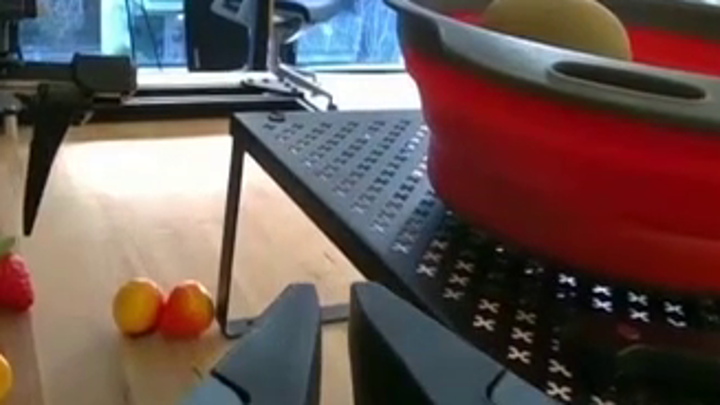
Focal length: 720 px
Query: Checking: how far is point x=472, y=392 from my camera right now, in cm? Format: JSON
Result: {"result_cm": 7.2}
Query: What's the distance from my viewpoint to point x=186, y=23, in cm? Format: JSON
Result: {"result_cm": 337.6}
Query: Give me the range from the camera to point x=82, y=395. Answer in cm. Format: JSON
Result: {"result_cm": 35.3}
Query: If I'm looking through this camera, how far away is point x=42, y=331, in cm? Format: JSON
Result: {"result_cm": 39.4}
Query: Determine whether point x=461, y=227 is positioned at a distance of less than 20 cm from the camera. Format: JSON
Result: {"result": false}
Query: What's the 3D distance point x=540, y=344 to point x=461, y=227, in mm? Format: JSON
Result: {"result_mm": 73}
